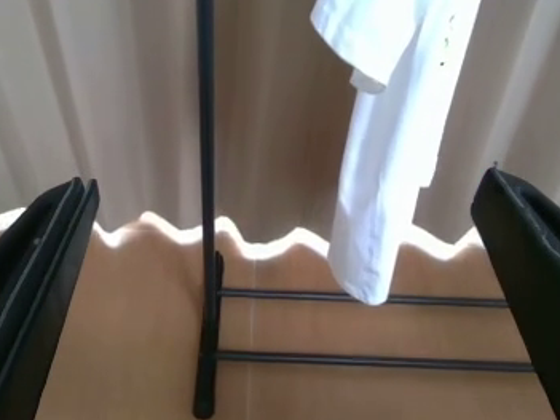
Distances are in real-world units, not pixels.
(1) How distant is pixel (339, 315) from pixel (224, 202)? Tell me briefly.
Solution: Somewhere around 38.9 cm.
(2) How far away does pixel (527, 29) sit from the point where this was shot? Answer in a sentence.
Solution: Pixel (527, 29) sits about 96.7 cm away.
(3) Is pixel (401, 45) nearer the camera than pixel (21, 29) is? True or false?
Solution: true
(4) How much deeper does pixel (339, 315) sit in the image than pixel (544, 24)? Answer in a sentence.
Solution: It's 20.9 cm deeper.
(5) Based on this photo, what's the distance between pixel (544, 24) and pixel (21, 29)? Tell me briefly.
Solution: roughly 98.3 cm
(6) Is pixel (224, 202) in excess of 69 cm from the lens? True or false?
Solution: true
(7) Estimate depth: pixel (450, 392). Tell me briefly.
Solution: 107.5 cm from the camera.
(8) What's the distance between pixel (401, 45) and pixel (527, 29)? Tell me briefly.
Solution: roughly 61.3 cm
